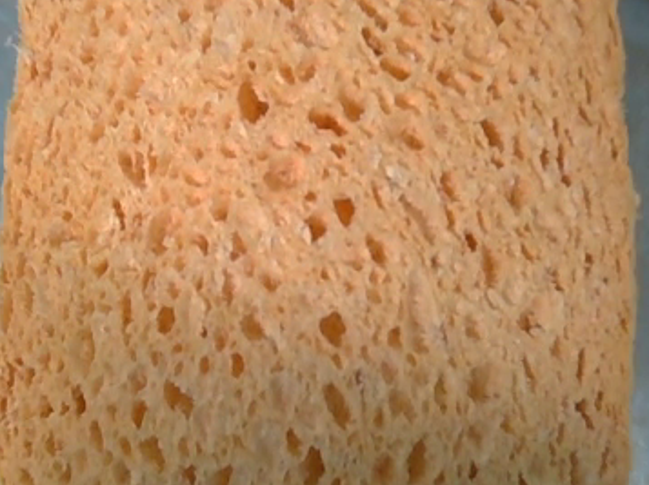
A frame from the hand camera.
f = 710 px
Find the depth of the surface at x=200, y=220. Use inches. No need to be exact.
approximately 3 in

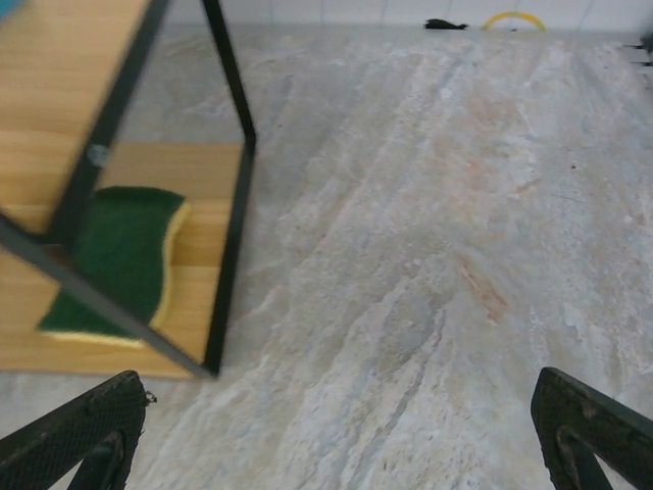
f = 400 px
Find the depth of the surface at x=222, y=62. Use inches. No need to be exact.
approximately 11 in

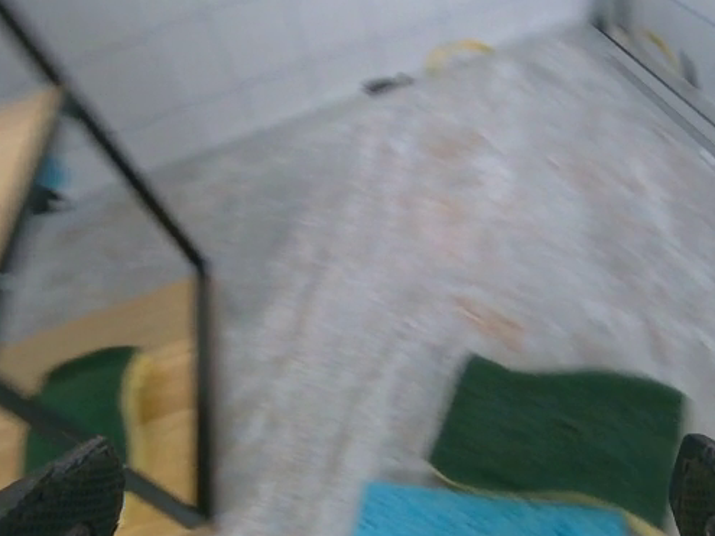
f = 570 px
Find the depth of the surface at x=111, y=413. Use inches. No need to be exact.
approximately 13 in

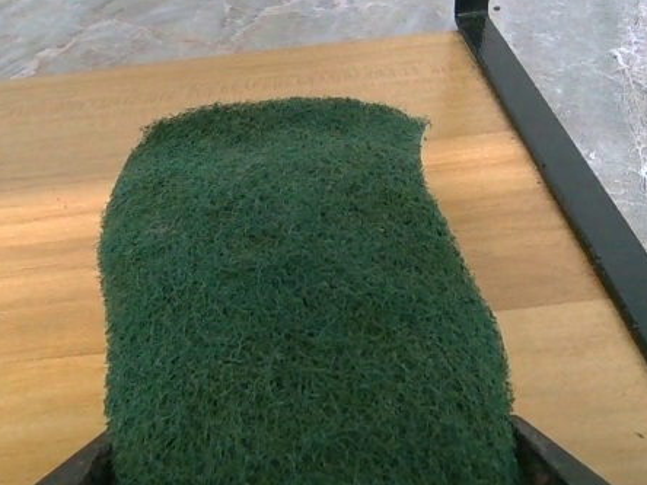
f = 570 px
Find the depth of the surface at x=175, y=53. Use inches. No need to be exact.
approximately 9 in

